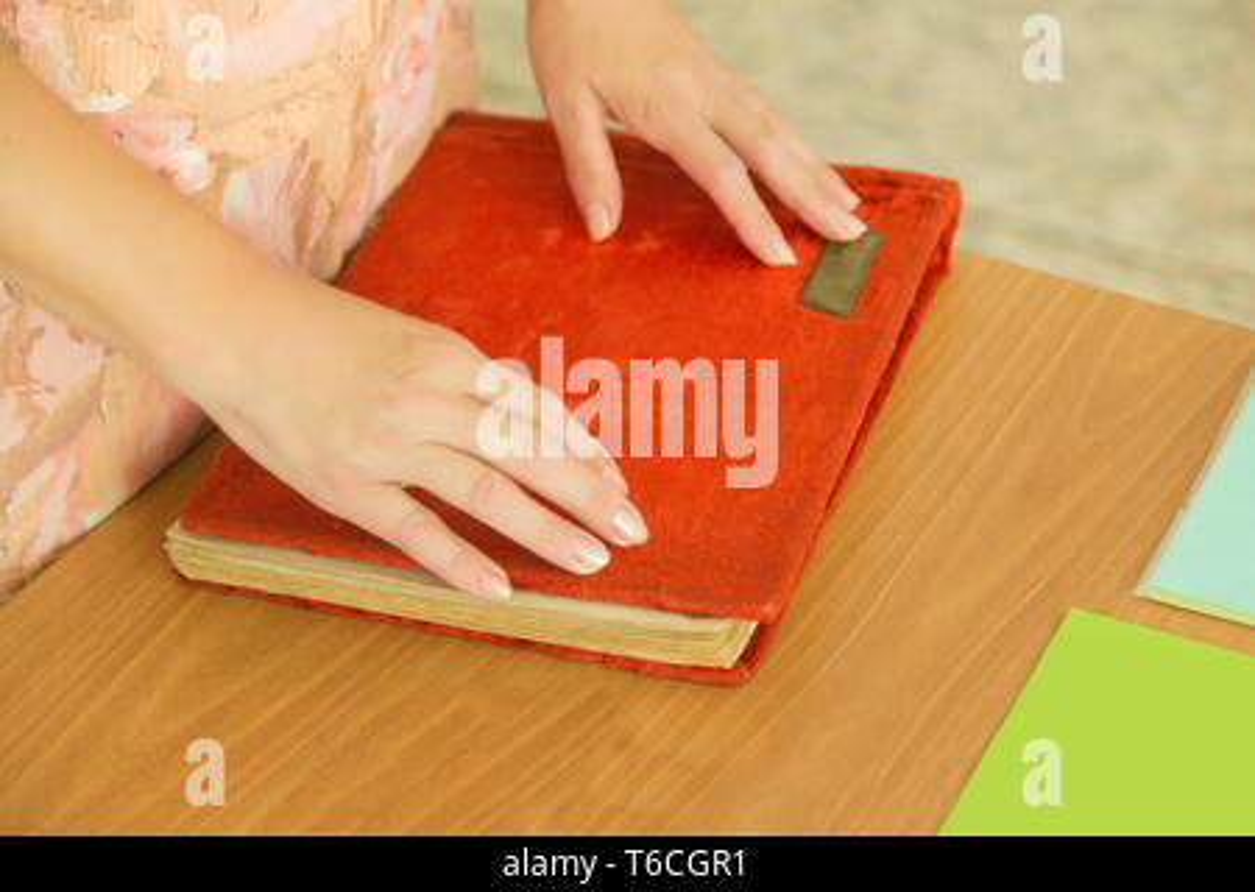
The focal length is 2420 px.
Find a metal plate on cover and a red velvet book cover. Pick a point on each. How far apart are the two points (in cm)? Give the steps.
Metal plate on cover: at (840, 274), depth ≈ 95.7 cm
Red velvet book cover: at (628, 310), depth ≈ 95.2 cm
Difference in the image plane ≈ 8.5 cm
Depth difference = 95.7 - 95.2 = 0.5 cm
Distance = √(difference in the image plane² + depth difference²) = √(8.5² + 0.5²) = 8.5 cm
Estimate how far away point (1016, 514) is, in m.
0.912
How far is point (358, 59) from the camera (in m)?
0.997
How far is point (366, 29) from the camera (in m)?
0.995
